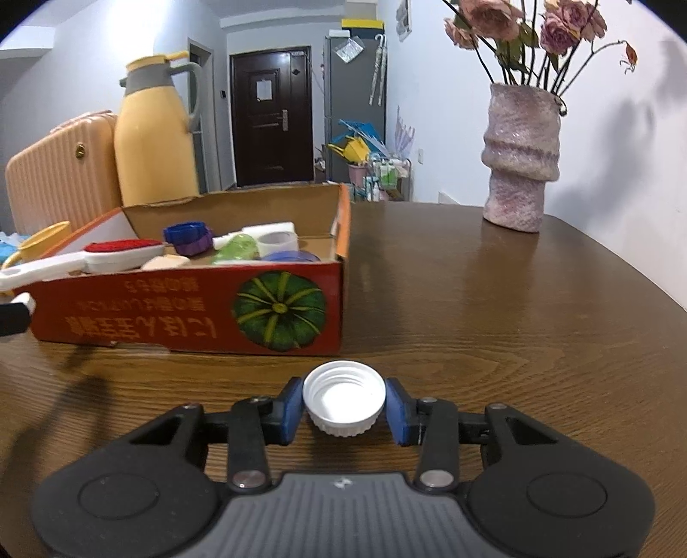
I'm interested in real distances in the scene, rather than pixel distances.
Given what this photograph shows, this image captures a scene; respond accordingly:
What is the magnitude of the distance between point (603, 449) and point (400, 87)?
243.9 cm

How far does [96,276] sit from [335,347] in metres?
0.175

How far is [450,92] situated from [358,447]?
1.475 metres

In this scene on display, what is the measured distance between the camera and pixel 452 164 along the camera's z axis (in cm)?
122.8

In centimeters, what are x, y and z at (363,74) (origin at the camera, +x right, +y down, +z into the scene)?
(16.0, -209.3, 227.4)

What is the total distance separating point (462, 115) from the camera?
1.044 meters

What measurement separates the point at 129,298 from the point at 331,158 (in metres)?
2.923

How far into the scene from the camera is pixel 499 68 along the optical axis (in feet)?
2.289

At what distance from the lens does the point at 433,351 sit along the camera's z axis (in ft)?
0.711

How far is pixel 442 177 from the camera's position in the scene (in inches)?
53.59

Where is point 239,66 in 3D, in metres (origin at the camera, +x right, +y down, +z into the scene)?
(-1.467, -3.394, 3.319)

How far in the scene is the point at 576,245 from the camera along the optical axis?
42.4 centimetres

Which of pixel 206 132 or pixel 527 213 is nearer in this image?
pixel 527 213

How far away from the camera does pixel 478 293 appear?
28.6 cm

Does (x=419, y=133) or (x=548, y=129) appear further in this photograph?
(x=419, y=133)

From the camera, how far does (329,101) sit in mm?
2411

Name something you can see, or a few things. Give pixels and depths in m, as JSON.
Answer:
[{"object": "vase", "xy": [522, 159], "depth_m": 0.382}, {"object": "white screw cap", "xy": [344, 397], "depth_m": 0.140}]
